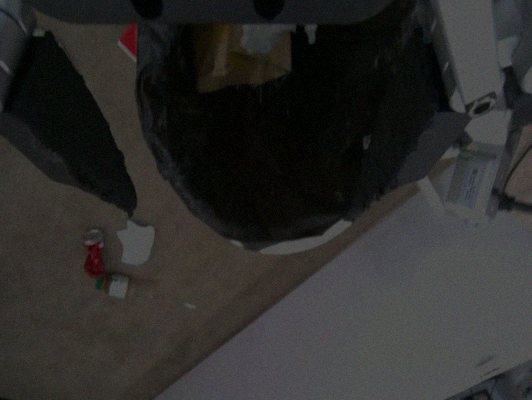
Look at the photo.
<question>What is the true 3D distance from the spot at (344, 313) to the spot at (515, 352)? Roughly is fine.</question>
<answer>39 cm.</answer>
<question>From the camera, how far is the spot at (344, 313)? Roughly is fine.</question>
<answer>83 cm.</answer>
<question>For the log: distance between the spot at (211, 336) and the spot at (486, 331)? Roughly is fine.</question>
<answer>90 cm.</answer>
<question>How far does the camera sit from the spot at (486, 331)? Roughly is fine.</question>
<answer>61 cm.</answer>
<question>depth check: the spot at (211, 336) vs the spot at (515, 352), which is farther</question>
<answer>The spot at (211, 336).</answer>
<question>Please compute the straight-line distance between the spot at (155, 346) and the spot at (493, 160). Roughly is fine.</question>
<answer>116 cm.</answer>
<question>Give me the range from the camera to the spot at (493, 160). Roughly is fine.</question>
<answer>23 cm.</answer>
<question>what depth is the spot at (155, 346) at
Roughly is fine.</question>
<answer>108 cm.</answer>
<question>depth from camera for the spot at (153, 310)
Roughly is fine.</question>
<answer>96 cm.</answer>
